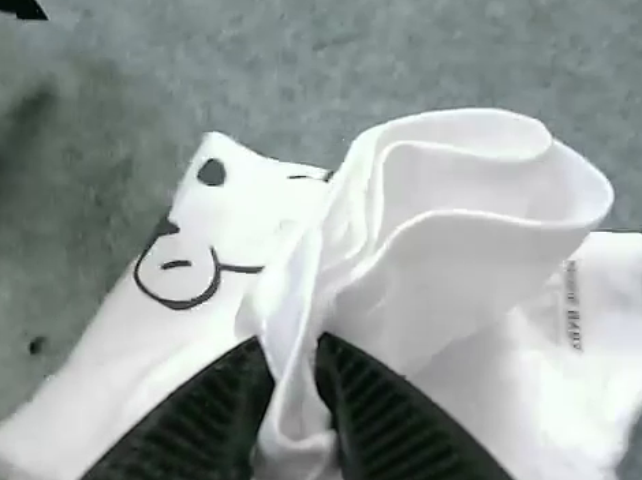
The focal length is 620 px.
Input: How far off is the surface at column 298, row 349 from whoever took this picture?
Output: 12.4 cm.
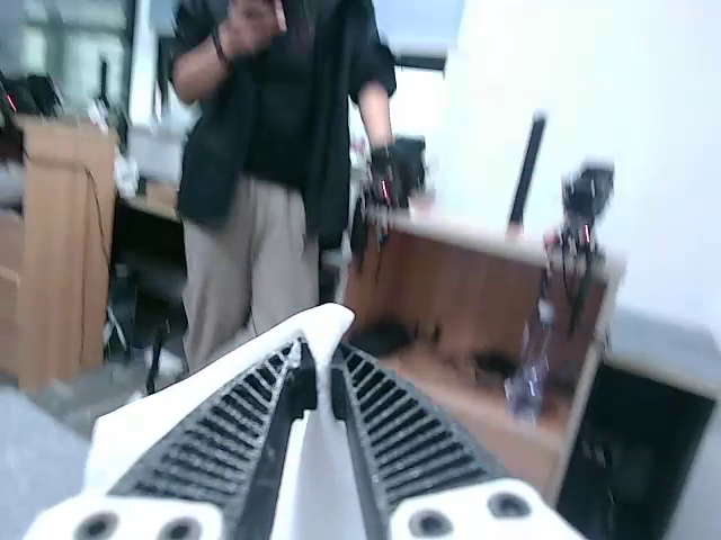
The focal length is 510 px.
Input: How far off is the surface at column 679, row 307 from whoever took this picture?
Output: 130.5 cm.
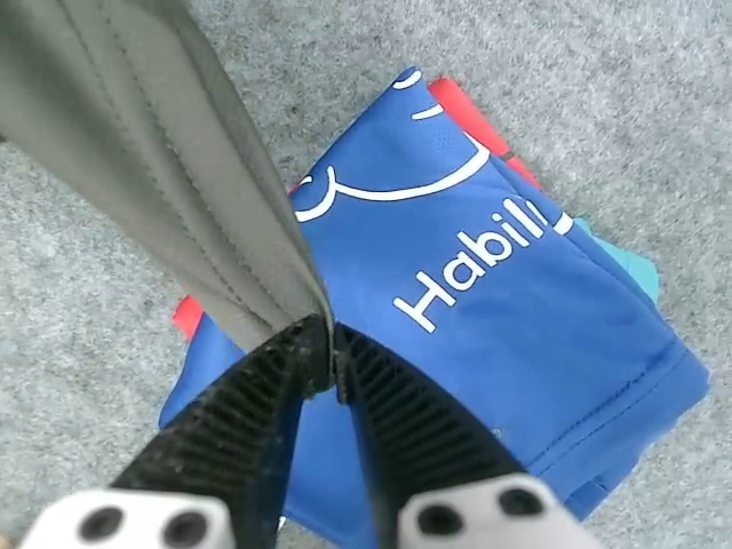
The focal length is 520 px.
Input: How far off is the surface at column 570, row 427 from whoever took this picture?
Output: 19.7 cm.
